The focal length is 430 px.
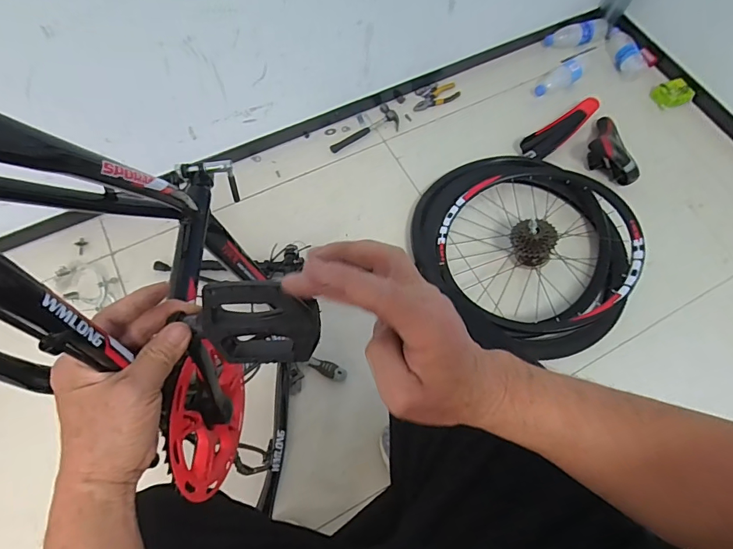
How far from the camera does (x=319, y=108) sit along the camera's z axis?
1191 mm

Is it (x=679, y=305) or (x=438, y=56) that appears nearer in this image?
(x=679, y=305)

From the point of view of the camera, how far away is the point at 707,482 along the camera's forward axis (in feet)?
0.865

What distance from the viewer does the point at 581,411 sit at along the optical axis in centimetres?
29.1

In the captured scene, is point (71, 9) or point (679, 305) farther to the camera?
point (679, 305)

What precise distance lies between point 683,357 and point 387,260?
1.104 meters

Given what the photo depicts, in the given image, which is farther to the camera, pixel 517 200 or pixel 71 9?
pixel 517 200

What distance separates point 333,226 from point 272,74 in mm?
391

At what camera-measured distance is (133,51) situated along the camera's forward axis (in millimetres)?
834

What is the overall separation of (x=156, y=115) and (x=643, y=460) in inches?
42.14

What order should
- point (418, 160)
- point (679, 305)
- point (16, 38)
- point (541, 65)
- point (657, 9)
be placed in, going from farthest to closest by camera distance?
point (657, 9) → point (541, 65) → point (418, 160) → point (679, 305) → point (16, 38)

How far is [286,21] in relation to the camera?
3.008 feet

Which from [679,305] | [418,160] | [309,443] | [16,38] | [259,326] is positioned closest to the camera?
[259,326]

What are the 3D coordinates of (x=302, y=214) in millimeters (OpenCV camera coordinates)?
(-172, -160, 1149)

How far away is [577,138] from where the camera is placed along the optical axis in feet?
4.126

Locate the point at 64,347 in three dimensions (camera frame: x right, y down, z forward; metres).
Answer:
(-0.175, 0.042, 0.249)

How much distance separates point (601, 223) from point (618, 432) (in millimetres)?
951

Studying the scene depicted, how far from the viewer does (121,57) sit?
0.830 m

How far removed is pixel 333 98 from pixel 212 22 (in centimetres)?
39.5

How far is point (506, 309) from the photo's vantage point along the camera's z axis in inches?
40.30

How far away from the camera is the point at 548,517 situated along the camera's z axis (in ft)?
1.335

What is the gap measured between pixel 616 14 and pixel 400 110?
2.466 feet

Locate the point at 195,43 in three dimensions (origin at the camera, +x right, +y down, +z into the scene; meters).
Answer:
(-0.350, -0.471, 0.877)
